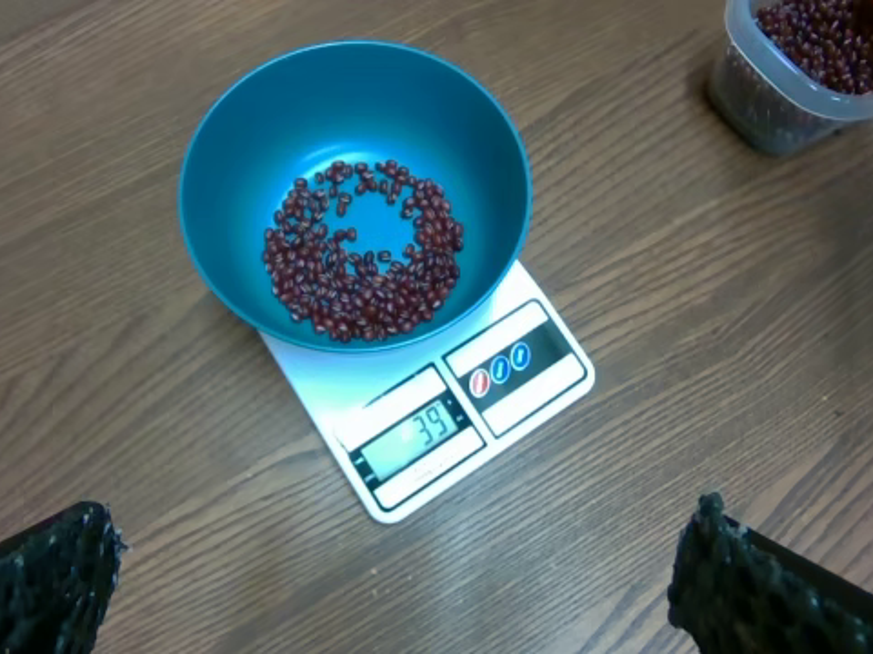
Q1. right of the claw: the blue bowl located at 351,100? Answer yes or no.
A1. no

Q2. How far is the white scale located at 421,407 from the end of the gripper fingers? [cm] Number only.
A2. 23.5

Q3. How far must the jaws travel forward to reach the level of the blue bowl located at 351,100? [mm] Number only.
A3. 281

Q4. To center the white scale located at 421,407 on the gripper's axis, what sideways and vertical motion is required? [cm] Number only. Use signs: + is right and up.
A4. 0.9, -11.3

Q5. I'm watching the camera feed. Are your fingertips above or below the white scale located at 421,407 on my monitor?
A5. below

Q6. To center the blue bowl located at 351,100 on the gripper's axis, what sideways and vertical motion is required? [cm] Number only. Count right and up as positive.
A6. -3.0, 4.1

